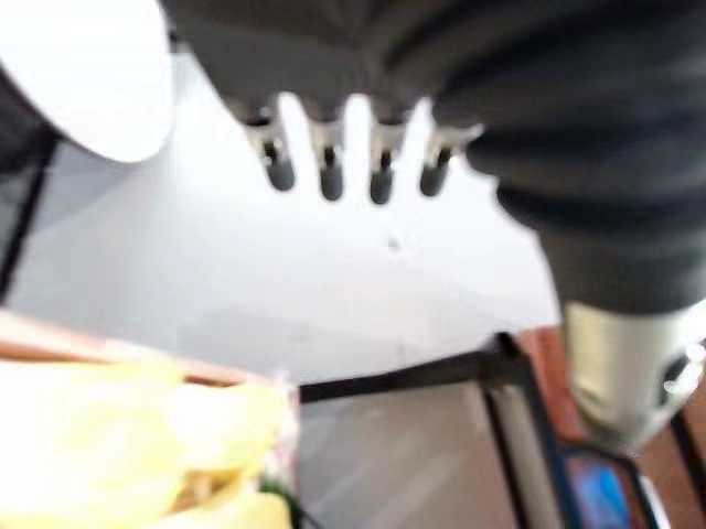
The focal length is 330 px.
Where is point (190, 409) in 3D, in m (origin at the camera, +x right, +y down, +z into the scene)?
(-0.144, 0.112, 0.277)

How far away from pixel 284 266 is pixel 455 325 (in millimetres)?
442

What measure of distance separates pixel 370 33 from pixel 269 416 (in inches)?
14.97

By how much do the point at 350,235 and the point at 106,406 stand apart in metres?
0.742

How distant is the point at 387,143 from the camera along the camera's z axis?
0.471 feet

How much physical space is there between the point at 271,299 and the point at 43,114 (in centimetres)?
50.1

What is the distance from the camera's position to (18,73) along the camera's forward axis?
0.469 meters

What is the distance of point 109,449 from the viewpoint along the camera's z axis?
17.8 centimetres

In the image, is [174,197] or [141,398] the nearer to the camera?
[141,398]

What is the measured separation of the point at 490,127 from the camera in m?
0.063

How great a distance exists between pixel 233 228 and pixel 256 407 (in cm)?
61.7

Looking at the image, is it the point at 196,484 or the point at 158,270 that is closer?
the point at 196,484

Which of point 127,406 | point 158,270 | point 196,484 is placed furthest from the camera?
point 158,270

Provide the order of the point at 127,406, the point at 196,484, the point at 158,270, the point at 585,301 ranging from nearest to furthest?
the point at 585,301 < the point at 127,406 < the point at 196,484 < the point at 158,270

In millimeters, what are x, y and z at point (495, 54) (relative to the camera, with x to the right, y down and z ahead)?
(20, -33, 50)

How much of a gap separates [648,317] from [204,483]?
34.2cm

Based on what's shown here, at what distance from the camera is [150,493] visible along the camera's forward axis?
19.9cm

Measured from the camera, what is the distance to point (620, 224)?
0.068m

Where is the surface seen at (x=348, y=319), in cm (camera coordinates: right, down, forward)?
(-3.6, 10.5, 78.2)

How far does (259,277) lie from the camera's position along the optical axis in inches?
31.85

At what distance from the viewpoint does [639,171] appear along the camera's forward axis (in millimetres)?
55

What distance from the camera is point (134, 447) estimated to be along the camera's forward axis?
19.2 centimetres

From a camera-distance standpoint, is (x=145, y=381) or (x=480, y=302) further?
(x=480, y=302)
